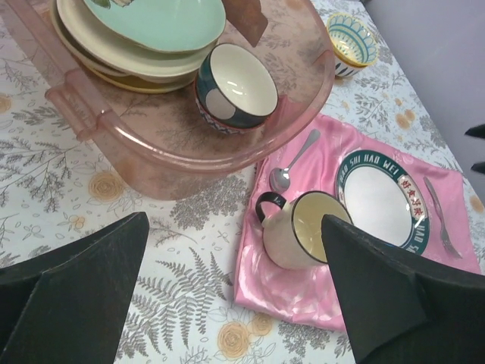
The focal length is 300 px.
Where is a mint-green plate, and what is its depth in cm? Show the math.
Position in the image: (162, 26)
Edge pixels: (106, 26), (224, 26)
Span in pixels = 224 - 106 = 118 px
True span: about 15.9 cm
Distance = focal length * true span / span in pixels = 300 * 15.9 / 118 = 40.4 cm
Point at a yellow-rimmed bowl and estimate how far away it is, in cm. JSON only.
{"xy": [352, 39], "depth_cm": 61.3}
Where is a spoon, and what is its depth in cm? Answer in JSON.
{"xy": [278, 176], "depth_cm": 43.6}
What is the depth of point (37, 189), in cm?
32.8
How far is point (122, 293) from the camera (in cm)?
11.8
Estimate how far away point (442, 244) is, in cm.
54.0
